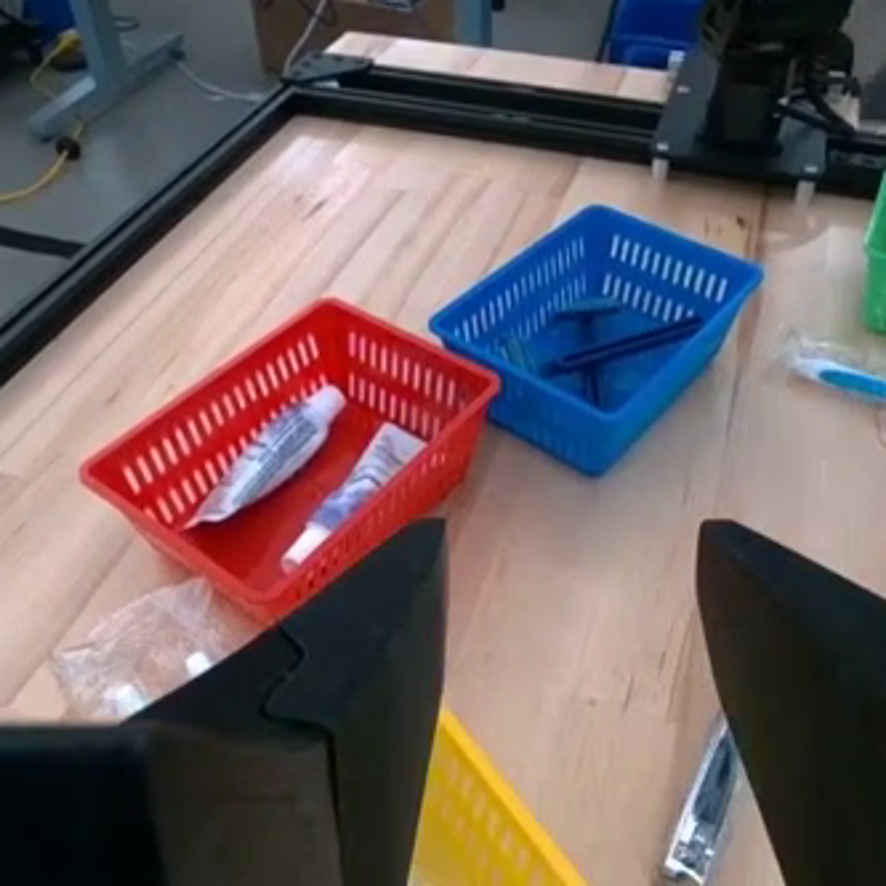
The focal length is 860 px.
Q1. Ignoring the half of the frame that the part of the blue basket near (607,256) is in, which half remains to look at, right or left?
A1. Left.

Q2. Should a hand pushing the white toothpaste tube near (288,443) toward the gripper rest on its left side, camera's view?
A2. Yes.

